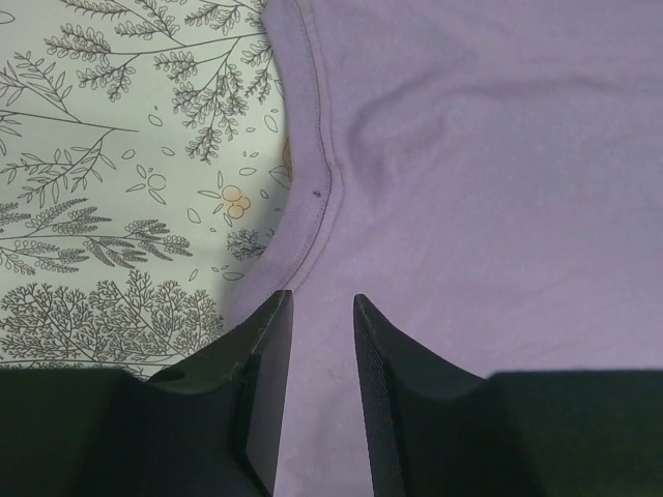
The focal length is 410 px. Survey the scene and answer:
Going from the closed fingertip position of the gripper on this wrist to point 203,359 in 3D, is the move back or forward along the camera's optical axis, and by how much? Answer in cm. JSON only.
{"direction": "back", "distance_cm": 6.5}

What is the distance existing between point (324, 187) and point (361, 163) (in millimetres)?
27

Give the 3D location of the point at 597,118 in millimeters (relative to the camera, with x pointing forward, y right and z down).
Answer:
(283, 193, -94)

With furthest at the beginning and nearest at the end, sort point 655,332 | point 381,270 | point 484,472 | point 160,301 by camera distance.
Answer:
point 655,332 → point 381,270 → point 160,301 → point 484,472

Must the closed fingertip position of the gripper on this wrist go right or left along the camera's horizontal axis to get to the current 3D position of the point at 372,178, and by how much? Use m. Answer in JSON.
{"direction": "right", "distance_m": 0.030}

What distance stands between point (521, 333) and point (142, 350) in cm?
26.4

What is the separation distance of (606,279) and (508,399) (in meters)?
0.362

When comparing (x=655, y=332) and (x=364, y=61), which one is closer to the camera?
(x=364, y=61)

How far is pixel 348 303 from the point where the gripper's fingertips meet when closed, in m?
0.103

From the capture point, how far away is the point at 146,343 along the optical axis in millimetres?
217

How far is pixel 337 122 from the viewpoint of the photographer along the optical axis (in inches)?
8.76

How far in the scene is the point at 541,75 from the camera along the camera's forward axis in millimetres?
259

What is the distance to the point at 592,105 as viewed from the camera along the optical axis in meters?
0.279

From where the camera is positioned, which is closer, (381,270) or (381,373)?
(381,373)

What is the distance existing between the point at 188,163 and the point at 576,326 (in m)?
0.317

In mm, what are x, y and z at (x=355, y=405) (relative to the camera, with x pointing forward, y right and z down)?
(271, 22, 102)

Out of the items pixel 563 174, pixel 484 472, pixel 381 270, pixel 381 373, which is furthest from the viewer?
pixel 563 174

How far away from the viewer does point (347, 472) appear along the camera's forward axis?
11.13 inches

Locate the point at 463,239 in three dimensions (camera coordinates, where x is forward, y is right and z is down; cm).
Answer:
(26.9, 9.3, -0.8)

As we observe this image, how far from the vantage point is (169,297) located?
21.5 cm

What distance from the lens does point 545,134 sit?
27.1cm

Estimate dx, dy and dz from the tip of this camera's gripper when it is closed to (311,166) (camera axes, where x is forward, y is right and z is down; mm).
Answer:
(71, -5, -65)

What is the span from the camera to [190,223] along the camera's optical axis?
8.26 inches

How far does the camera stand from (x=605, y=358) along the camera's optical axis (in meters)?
0.347

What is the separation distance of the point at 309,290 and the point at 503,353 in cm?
16.8

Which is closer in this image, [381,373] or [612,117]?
[381,373]

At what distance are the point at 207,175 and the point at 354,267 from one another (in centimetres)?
10.0
